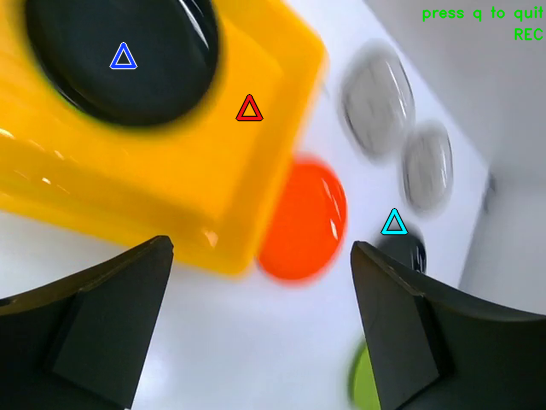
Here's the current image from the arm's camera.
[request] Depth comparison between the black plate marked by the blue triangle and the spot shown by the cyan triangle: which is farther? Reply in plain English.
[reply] Probably the spot shown by the cyan triangle.
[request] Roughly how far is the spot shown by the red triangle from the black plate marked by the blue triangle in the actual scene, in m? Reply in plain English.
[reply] approx 0.134 meters
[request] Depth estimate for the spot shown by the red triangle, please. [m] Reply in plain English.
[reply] The camera is 0.352 meters from the spot shown by the red triangle.
